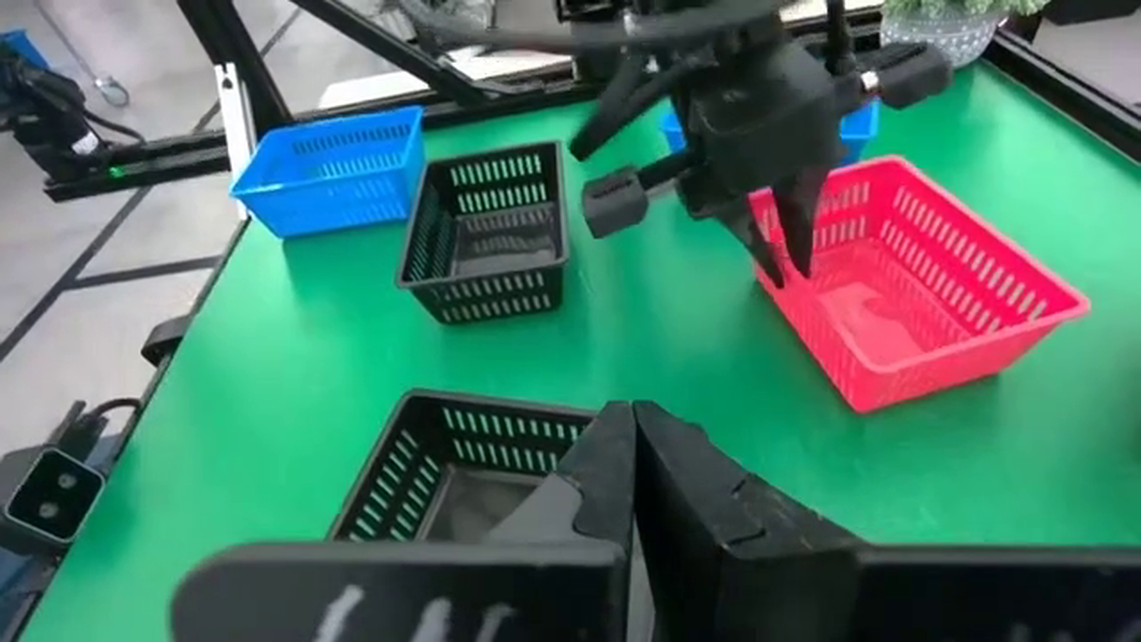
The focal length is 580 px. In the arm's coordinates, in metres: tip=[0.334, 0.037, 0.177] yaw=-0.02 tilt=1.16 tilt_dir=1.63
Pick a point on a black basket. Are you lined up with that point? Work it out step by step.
Black basket: at (453, 473)
Spot straight below the gripper: below the image
Offset right in the image ≈ -0.107 m
Offset up in the image ≈ 0.102 m
Image right, in the arm's axes = (cos(yaw), sin(yaw)) = (cos(-0.02), sin(-0.02)) = (1.000, -0.020)
Image up, in the arm's axes = (-sin(yaw), cos(yaw)) = (0.020, 1.000)
Move = offset right × image right + offset up × image up = -0.107 × (1.000, -0.020) + 0.102 × (0.020, 1.000) = (-0.105, 0.104) m
New position = tip + move = (0.334, 0.037) + (-0.105, 0.104) = (0.229, 0.141) m
Distance to move = √((-0.105)² + 0.104²) = 0.148 m
Lined up (within 0.02 m)? 0.148 ≥ 0.02, so no
